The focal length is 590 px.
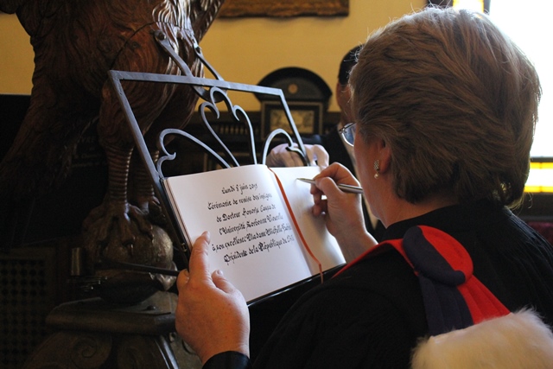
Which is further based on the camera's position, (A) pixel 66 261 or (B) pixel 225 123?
(B) pixel 225 123

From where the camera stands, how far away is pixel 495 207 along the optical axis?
882 millimetres

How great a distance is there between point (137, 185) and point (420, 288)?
2.72ft

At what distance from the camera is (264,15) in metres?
3.33

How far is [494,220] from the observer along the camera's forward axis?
870 millimetres

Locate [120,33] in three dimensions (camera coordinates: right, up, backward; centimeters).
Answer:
(-32, 31, -119)

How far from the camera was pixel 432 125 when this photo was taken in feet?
2.72

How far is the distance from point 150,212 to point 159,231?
59 millimetres

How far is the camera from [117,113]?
3.84ft

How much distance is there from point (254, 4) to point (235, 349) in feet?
9.03

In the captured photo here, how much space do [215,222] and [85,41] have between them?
50 centimetres

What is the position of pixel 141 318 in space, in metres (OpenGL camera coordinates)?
(-0.29, -0.28, -1.25)

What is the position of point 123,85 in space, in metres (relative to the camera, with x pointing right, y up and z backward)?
(-0.30, 0.20, -1.16)

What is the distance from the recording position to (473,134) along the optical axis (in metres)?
0.82

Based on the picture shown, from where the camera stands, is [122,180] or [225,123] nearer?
[122,180]

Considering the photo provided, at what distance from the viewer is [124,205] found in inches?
50.5

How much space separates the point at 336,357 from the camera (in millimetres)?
725

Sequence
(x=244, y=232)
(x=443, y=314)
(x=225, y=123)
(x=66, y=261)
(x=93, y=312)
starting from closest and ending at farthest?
(x=443, y=314) → (x=244, y=232) → (x=93, y=312) → (x=66, y=261) → (x=225, y=123)

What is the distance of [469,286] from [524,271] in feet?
0.47

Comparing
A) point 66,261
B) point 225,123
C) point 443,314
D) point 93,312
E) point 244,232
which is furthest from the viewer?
point 225,123

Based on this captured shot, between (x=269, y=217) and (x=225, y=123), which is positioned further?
(x=225, y=123)

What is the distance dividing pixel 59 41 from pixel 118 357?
0.68m

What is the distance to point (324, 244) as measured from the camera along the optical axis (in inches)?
51.4
